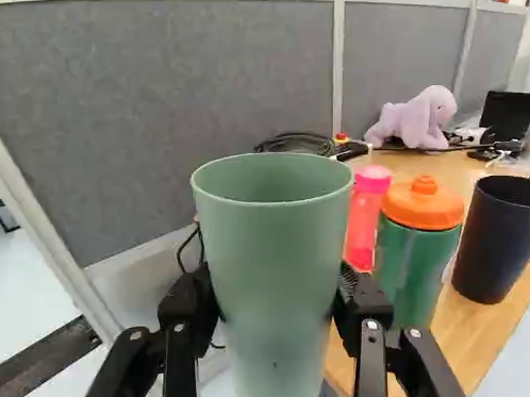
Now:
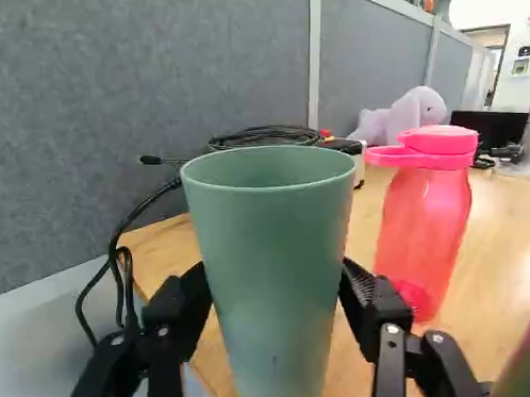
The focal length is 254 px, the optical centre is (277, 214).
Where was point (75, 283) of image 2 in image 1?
[173, 242]
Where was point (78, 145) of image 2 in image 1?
[174, 158]
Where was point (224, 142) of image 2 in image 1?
[262, 147]
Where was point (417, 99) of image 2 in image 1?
[428, 100]
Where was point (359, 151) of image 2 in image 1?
[367, 152]
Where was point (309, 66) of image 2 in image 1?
[333, 75]
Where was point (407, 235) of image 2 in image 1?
[356, 226]
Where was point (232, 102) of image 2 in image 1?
[269, 116]
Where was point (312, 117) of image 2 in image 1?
[336, 115]
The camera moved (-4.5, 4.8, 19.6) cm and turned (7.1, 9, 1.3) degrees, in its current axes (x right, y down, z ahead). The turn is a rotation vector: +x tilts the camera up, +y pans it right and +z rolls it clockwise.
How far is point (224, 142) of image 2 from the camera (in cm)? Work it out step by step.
Same point in image 1: (262, 147)
Lens distortion: small
Corrected for the turn = (262, 147) rotated by (-7.1, -9, -1.3) degrees = (221, 180)
Shift in y = 180 - 142 = 38 px
Pixels from centre = 180 - 214 = -34 px
Depth = (focal length · move down - pixels from centre · move ahead) / shift = (254 · 4.8 - (-34) · 19.6) / 38 = (1219.2 - (-666.4)) / 38 = 1885.6 / 38 = 49.6 cm
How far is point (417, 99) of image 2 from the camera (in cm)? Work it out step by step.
Same point in image 1: (428, 100)
Lens distortion: small
Corrected for the turn = (428, 100) rotated by (-7.1, -9, -1.3) degrees = (371, 140)
Shift in x = 371 - 417 = -46 px
Pixels from centre = 371 - 277 = 94 px
Depth = (focal length · move right - pixels from centre · move ahead) / shift = (254 · (-4.5) - 94 · 19.6) / (-46) = (-1143 - 1842.4) / (-46) = -2985.4 / (-46) = 64.9 cm
